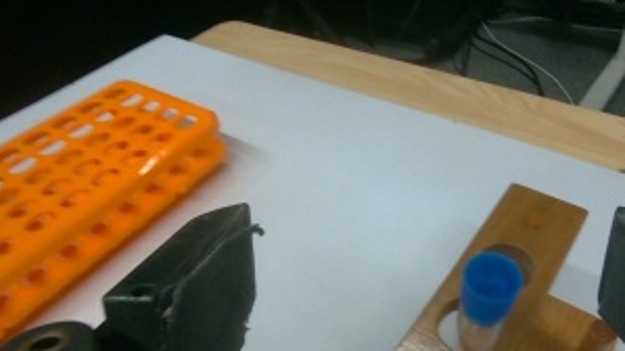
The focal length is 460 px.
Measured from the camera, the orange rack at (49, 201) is 28.3 centimeters away.
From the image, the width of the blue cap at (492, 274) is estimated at 1.4 centimeters.
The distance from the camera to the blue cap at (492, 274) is 12.8 centimeters.
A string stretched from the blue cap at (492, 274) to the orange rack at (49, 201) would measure 28.6 centimeters.
